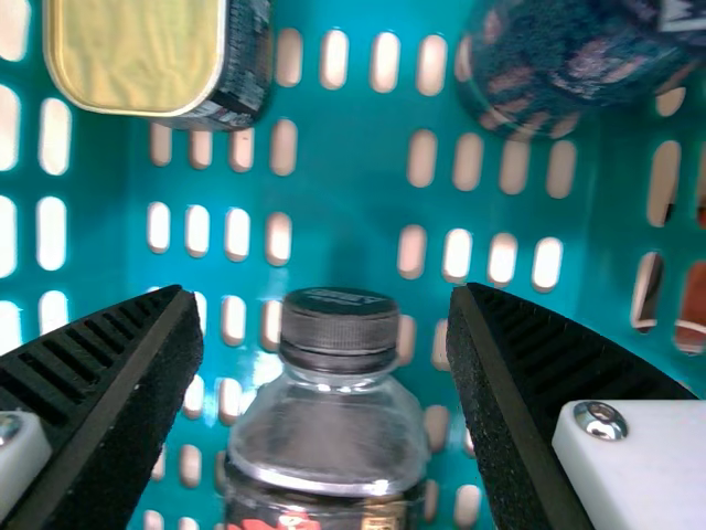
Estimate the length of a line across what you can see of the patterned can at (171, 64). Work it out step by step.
Actual span ≈ 7.0 cm
Endpoints: (47, 64), (271, 64)
Apparent span = 271 - 47 = 224 px
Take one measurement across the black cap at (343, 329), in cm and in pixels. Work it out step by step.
Actual span ≈ 3.5 cm
Endpoints: (281, 325), (396, 334)
Apparent span = √((396 - 281)² + (334 - 325)²) = 115 px
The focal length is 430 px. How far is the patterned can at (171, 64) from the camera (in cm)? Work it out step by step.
Depth = focal length · actual span / apparent span = 430 · 7.0 / 224 = 13.4 cm
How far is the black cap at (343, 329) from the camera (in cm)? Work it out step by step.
Depth = focal length · actual span / apparent span = 430 · 3.5 / 115 = 13.1 cm
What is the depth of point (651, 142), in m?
0.14
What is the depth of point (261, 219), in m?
0.18
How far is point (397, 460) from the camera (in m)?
0.12
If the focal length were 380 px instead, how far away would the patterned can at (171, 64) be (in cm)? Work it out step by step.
Depth = focal length · actual span / apparent span = 380 · 7.0 / 224 = 11.9 cm
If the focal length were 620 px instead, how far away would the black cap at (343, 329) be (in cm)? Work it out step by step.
Depth = focal length · actual span / apparent span = 620 · 3.5 / 115 = 18.9 cm
